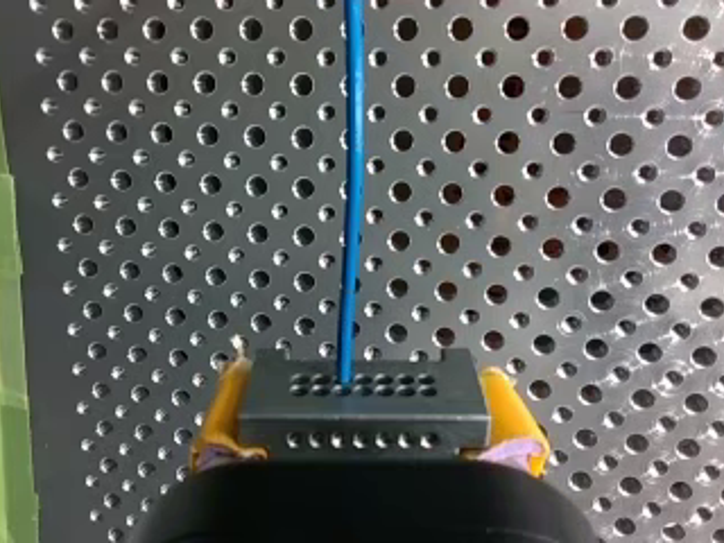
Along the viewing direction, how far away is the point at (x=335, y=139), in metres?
around 0.272 metres
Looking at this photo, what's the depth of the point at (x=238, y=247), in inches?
around 11.5 inches
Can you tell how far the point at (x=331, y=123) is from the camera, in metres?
around 0.270 metres
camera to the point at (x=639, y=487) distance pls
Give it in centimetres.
around 29.1 centimetres
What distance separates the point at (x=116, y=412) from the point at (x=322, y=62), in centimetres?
around 19.0 centimetres
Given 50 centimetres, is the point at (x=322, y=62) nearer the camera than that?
yes
